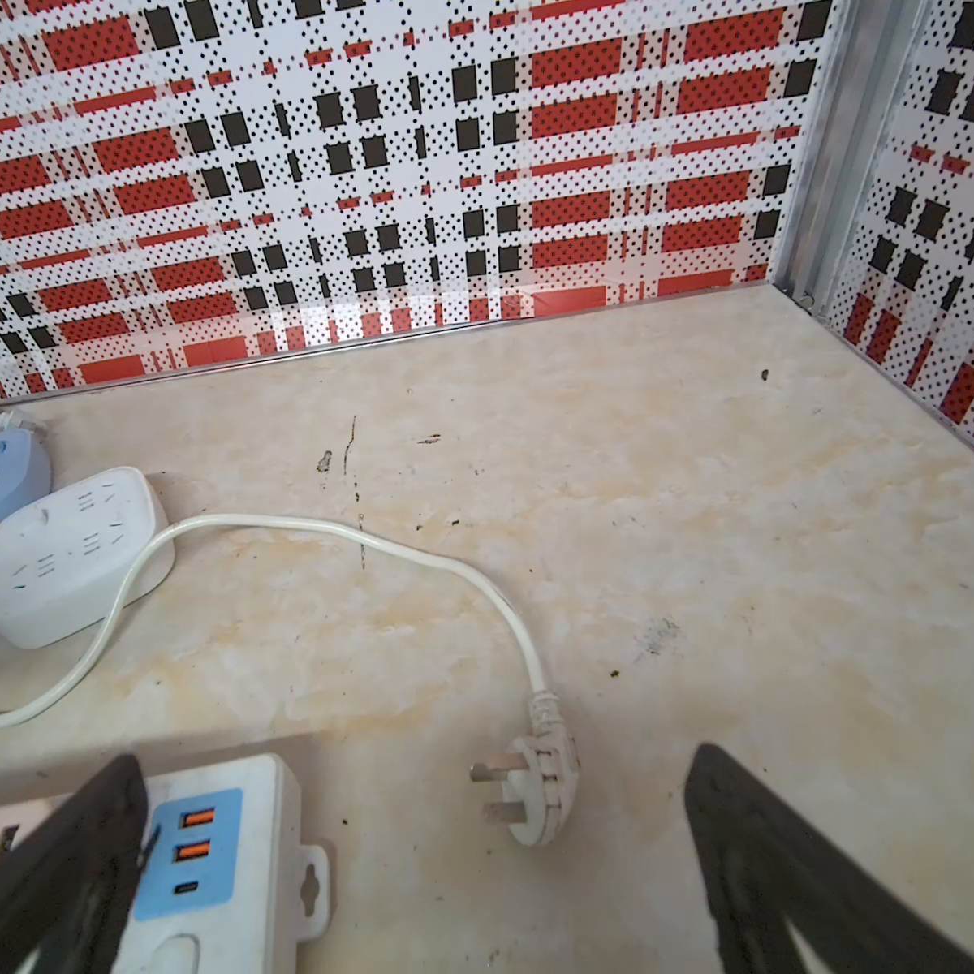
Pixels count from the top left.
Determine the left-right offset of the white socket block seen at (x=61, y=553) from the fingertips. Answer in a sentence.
The lateral shift required before the jaws line up with the white socket block seen at (x=61, y=553) is 19.6 cm left.
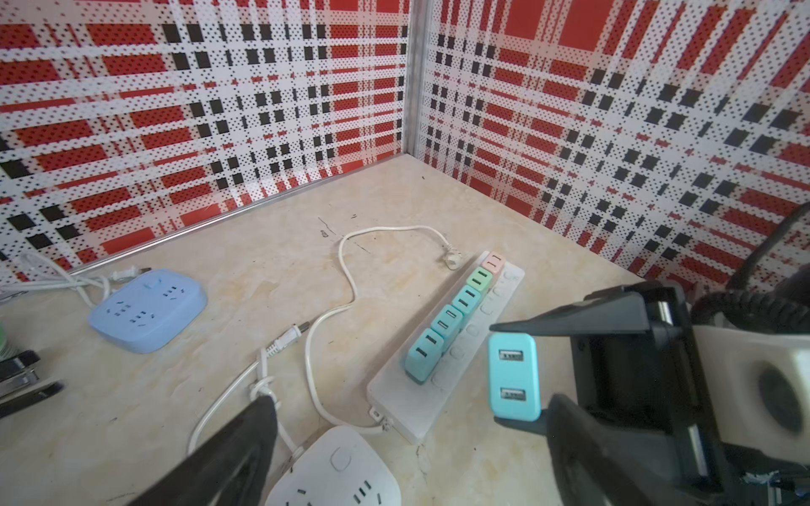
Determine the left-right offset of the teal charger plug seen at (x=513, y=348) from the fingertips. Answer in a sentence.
The lateral shift required before the jaws line up with the teal charger plug seen at (x=513, y=348) is 5.6 cm right.
